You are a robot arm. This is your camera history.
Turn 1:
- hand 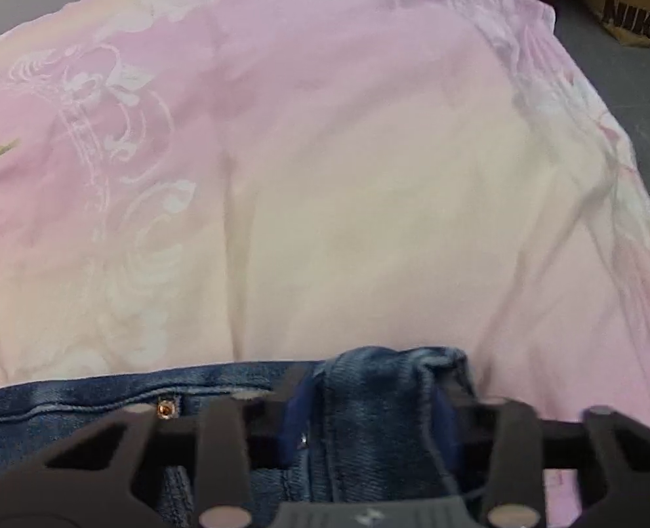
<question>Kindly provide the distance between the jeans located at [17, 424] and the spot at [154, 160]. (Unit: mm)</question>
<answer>around 171 mm</answer>
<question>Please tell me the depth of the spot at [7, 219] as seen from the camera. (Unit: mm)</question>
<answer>around 287 mm</answer>
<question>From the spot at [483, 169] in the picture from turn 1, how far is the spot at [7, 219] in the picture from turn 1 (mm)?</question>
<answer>around 304 mm</answer>
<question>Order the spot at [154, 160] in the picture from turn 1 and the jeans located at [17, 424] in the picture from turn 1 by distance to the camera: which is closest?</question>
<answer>the jeans located at [17, 424] in the picture from turn 1</answer>
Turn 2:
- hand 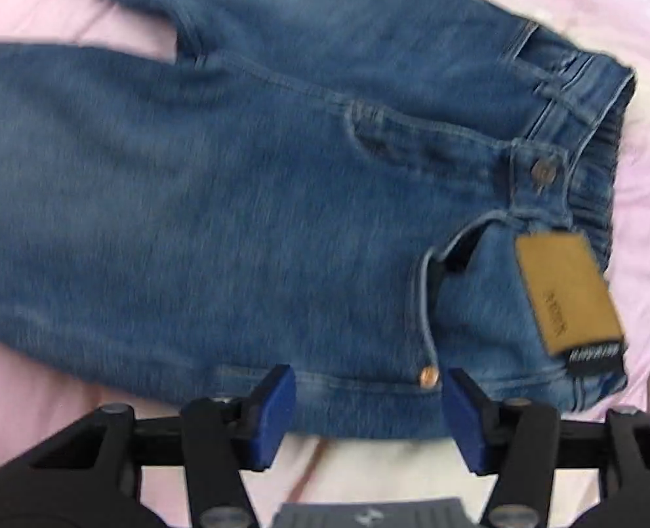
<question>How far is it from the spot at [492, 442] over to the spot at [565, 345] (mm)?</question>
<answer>around 196 mm</answer>
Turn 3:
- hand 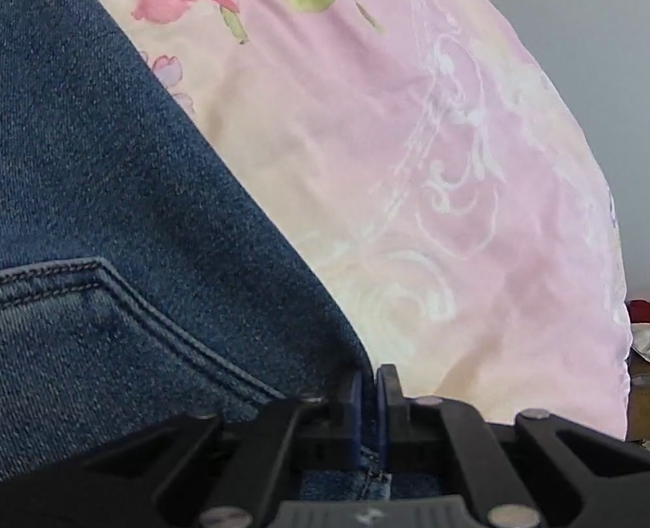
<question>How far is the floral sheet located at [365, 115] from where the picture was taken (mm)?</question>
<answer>around 257 mm</answer>
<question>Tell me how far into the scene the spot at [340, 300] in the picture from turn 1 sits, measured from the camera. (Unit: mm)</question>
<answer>around 206 mm</answer>
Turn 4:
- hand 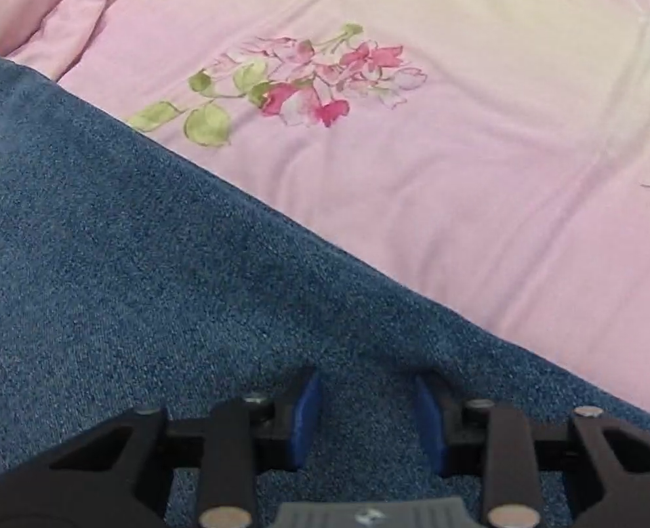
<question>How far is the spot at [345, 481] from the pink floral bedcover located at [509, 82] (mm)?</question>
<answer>around 201 mm</answer>
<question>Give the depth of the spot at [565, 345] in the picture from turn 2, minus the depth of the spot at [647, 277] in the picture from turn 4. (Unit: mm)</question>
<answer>89 mm</answer>
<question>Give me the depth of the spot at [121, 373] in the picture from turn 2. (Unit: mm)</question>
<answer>around 240 mm</answer>
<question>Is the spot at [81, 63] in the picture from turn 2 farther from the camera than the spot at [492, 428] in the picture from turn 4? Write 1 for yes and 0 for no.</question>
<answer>1</answer>
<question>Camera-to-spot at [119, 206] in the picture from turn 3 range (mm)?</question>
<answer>around 138 mm</answer>
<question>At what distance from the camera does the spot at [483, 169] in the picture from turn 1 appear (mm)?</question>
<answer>around 220 mm</answer>
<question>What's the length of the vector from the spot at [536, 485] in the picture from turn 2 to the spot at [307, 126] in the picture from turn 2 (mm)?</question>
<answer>around 312 mm</answer>
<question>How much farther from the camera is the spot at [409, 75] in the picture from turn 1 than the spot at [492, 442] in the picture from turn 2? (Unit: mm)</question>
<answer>177 mm</answer>
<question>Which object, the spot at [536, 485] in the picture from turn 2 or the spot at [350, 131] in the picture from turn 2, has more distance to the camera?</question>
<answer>the spot at [350, 131] in the picture from turn 2</answer>
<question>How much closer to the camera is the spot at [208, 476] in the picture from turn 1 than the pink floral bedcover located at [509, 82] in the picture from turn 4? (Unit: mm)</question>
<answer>155 mm</answer>
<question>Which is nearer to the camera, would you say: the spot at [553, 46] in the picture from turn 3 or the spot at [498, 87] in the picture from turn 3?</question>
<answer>the spot at [498, 87] in the picture from turn 3</answer>
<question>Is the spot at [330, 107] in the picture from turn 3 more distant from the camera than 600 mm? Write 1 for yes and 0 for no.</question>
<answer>0</answer>
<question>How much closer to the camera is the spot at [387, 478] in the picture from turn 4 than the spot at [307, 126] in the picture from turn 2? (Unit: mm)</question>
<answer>222 mm</answer>
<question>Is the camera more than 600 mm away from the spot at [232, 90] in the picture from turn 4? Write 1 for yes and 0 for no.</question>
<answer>0</answer>
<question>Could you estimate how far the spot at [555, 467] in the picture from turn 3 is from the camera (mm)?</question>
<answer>around 66 mm</answer>
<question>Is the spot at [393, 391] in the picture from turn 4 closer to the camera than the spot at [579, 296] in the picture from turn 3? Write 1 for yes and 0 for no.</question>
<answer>1</answer>
